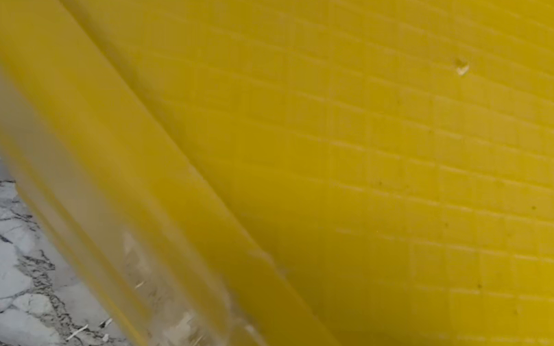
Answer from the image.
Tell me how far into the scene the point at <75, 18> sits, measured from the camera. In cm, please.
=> 10.4 cm
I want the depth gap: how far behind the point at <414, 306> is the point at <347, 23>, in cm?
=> 2.9 cm
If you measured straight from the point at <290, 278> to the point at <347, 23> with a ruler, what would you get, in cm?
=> 6.8 cm
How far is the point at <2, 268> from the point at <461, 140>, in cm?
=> 26.5 cm
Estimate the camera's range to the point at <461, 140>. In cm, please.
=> 12.0 cm
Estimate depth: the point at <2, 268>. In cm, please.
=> 28.7 cm
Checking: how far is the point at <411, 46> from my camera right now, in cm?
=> 12.8 cm
